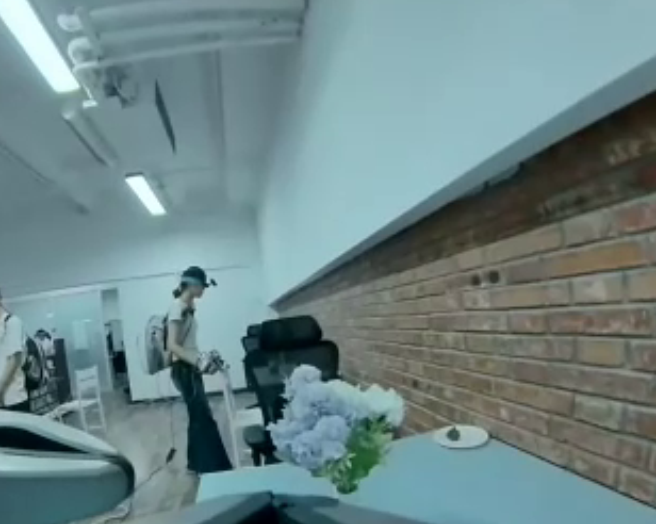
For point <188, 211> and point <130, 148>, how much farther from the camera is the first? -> 1.98m
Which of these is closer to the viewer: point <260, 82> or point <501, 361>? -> point <501, 361>
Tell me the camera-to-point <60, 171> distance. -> 3.01m
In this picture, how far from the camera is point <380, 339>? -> 1.45m
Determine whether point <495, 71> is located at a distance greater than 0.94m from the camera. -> no
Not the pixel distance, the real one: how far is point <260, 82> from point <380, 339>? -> 2.15m
